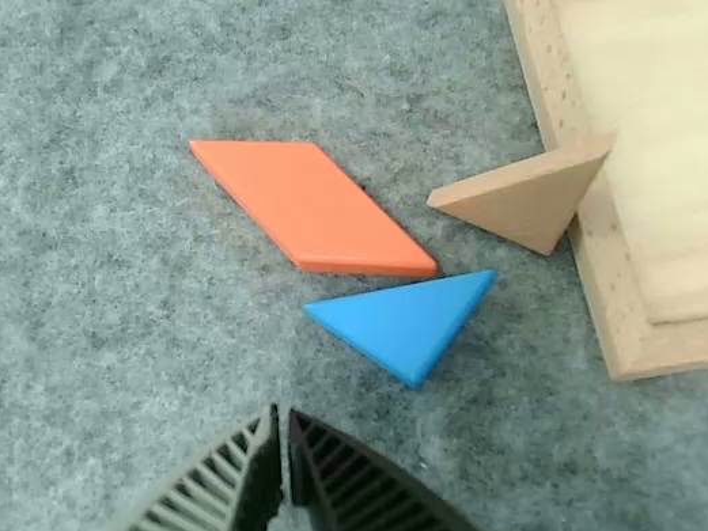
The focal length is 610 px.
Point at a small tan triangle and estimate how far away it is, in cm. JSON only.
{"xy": [525, 203], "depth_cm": 14.2}
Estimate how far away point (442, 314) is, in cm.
14.7
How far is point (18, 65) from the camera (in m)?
0.188
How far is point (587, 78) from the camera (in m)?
0.169
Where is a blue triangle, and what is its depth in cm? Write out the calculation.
Location: (401, 326)
Endpoints: (400, 287), (418, 386)
Size in the image = √((418 − 400)² + (386 − 287)²) = 101 px
Physical size ≈ 2.5 cm
Distance = focal length × physical size ÷ size in the image = 610 × 2.5 ÷ 101 = 15.1 cm
